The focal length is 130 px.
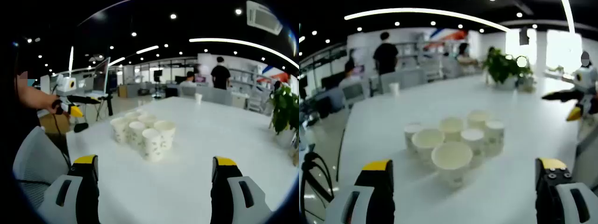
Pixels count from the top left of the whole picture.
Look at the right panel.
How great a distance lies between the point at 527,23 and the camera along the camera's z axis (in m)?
3.133

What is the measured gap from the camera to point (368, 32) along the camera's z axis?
123.89 inches

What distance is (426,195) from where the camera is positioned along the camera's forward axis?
8.38 inches

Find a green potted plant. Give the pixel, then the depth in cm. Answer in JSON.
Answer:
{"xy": [504, 68], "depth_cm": 75.8}

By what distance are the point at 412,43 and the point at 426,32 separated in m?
0.845

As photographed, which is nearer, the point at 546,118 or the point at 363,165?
the point at 363,165

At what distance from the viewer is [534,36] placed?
3.570 m

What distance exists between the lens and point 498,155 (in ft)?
0.993

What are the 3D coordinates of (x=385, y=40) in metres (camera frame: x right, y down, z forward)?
(-1.242, -1.337, 1.905)

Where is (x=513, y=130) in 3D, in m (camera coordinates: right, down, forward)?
(0.227, 0.068, 0.395)

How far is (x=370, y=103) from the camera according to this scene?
30.43 inches

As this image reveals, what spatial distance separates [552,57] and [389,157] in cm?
556.1

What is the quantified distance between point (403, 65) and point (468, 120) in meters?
4.875

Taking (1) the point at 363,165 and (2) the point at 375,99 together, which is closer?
(1) the point at 363,165

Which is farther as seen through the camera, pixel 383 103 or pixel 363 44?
pixel 363 44

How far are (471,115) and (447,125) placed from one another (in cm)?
8.4

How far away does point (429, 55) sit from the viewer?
16.229ft

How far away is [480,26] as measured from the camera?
5.194 metres
